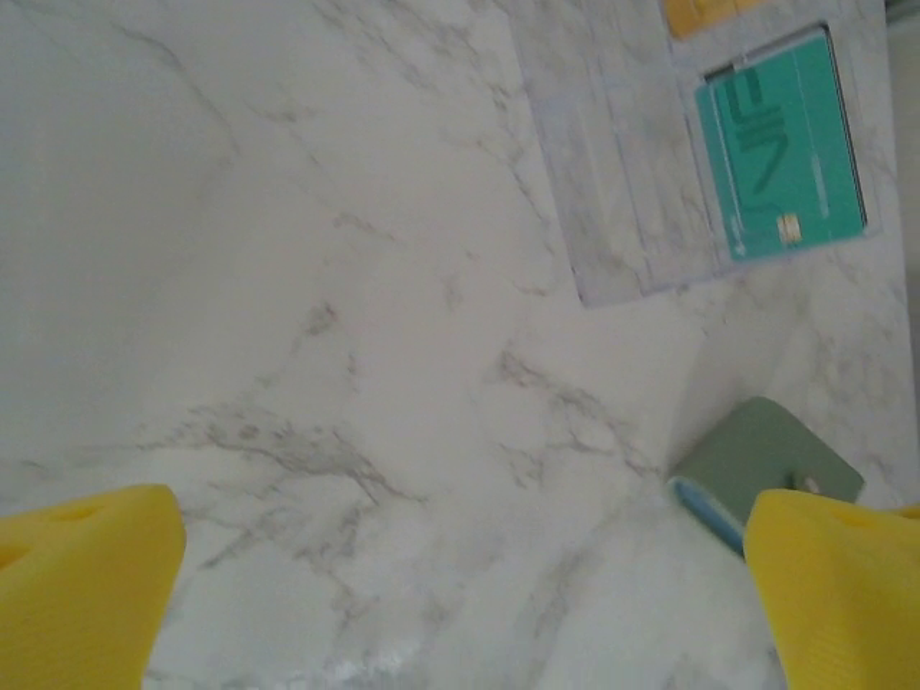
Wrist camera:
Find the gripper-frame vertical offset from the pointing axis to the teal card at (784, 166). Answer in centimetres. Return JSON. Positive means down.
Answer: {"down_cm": -1.9}
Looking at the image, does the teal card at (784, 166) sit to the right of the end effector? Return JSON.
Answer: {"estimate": true}
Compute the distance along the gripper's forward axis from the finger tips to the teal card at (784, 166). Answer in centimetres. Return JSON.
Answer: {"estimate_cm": 19.0}
